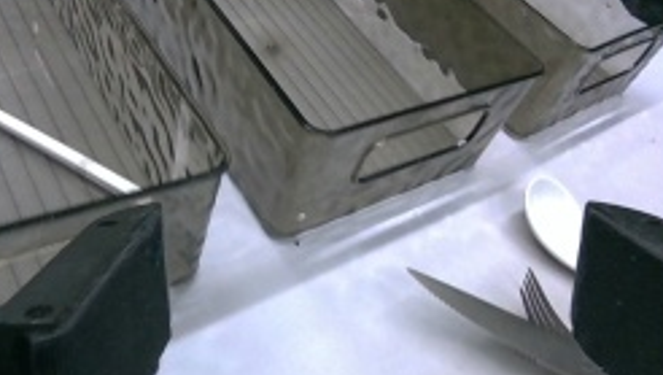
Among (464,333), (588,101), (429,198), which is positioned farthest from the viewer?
(588,101)

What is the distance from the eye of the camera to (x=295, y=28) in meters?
0.396

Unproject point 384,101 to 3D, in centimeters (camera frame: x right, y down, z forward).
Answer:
(3.3, -5.5, 37.3)

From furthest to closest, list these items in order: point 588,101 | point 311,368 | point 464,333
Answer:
point 588,101 → point 464,333 → point 311,368

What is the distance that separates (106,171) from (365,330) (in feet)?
0.461

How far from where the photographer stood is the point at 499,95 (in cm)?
29.7

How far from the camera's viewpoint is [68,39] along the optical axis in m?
0.326

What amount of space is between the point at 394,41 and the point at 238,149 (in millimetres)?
158

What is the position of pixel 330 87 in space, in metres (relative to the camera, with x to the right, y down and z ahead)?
(-0.001, -0.062, 0.367)

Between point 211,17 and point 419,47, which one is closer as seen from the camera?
point 211,17

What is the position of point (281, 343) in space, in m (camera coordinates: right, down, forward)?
(-0.022, 0.067, 0.250)

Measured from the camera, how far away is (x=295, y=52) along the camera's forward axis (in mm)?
379

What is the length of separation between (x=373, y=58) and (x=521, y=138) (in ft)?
0.371

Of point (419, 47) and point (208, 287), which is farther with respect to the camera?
point (419, 47)

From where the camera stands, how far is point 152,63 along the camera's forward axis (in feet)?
0.779

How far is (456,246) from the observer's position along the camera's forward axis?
31.5cm

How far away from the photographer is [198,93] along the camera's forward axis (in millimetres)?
302

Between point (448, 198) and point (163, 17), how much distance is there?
7.30 inches

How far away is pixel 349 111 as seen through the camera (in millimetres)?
356

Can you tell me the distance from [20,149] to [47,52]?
72 millimetres

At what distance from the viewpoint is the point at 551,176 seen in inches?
14.82

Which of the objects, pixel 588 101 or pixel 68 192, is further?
pixel 588 101

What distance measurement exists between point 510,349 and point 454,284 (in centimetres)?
4.1
